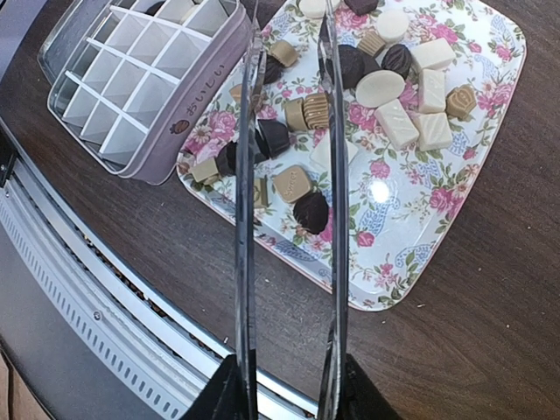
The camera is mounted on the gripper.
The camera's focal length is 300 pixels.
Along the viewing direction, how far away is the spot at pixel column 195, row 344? Depth: 249 mm.
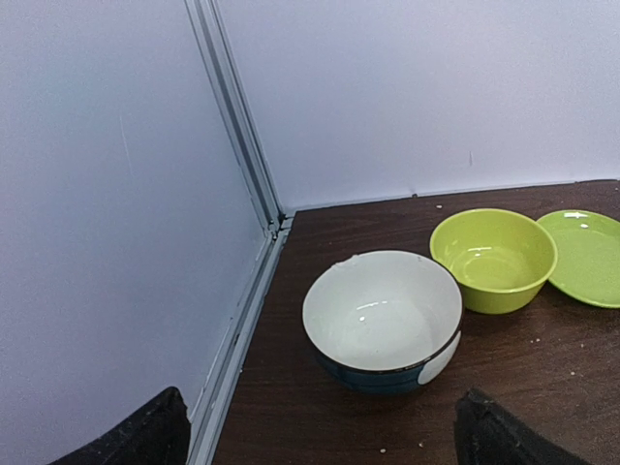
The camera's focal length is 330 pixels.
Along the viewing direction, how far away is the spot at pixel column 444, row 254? Depth: 284 mm.
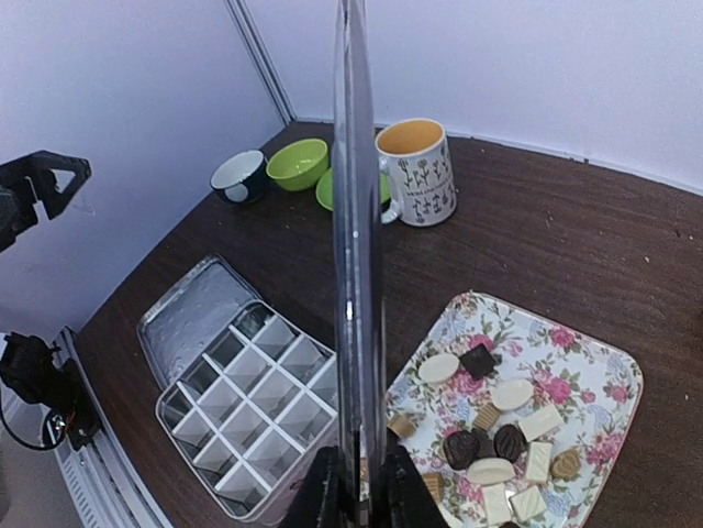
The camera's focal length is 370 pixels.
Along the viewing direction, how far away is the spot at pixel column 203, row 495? Depth: 325 mm.
